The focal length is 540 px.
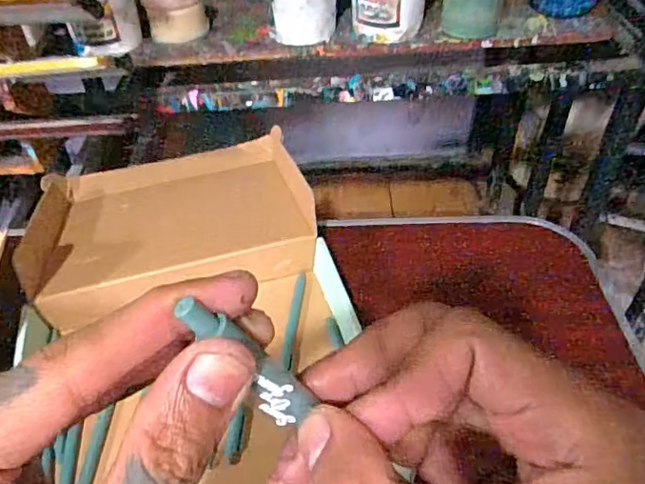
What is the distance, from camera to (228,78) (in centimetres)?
76.7

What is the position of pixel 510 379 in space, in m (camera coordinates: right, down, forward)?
(0.049, 0.036, 0.147)

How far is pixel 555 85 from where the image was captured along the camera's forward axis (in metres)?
0.762

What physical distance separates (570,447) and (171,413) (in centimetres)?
9.9

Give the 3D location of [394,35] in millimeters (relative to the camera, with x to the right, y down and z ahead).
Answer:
(104, -304, 793)

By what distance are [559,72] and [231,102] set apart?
0.455 m

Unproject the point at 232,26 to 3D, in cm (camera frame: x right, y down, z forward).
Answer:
(-14.9, -35.5, 87.3)

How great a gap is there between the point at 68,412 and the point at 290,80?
700mm

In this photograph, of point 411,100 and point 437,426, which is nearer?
point 437,426

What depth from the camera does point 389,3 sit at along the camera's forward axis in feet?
2.495

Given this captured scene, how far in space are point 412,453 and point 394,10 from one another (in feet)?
2.311

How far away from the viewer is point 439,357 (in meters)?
0.152

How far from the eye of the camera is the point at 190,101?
76.8cm

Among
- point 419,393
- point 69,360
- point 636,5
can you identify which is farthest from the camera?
point 636,5

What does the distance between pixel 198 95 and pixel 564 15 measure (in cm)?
56.1

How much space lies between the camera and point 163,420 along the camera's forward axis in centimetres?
12.8

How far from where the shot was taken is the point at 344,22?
844mm

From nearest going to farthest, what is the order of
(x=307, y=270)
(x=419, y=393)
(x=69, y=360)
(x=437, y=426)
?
(x=69, y=360)
(x=419, y=393)
(x=437, y=426)
(x=307, y=270)

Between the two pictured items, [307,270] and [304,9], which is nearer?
[307,270]

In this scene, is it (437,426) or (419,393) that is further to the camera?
(437,426)

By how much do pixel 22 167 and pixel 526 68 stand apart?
2.324 feet

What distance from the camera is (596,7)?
2.642 feet

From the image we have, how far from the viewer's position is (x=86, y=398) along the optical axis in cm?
12.5
